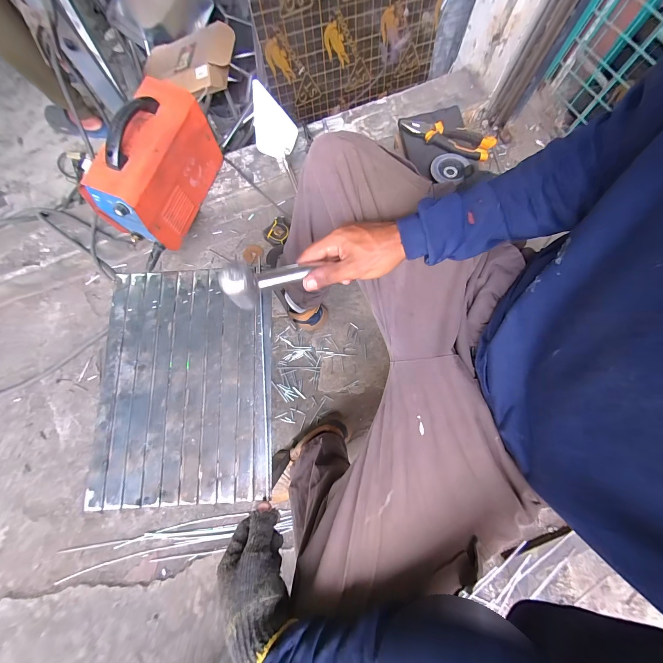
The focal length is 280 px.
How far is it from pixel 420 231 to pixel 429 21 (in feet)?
3.25

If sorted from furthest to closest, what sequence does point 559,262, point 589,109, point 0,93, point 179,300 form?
point 0,93, point 589,109, point 179,300, point 559,262

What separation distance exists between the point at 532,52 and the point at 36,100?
206.6cm

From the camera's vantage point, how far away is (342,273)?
1.130 ft

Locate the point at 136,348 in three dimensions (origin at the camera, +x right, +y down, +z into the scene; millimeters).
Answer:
(-299, 27, 436)

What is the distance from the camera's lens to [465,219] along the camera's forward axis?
308mm

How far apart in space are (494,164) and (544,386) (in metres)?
0.96

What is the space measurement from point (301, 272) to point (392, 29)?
95.9 centimetres

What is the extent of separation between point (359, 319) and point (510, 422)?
0.56 m

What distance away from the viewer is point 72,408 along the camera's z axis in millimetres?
793

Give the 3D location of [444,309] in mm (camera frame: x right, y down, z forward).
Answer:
(152, -30, 383)

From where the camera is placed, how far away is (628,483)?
18.8cm

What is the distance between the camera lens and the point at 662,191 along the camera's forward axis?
187mm

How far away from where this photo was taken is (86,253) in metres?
0.80

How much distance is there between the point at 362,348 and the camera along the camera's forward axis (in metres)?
0.83

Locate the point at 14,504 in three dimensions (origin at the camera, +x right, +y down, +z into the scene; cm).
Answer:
(-83.4, 45.5, 74.7)

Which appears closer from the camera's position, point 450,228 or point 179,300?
point 450,228

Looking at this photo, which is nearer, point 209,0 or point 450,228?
point 450,228

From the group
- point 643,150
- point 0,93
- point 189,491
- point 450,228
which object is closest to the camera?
point 643,150

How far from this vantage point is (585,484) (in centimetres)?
21.9

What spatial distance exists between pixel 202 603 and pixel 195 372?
68.3 cm

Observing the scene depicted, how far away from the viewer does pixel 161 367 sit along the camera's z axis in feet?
1.40

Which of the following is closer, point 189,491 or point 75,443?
point 189,491
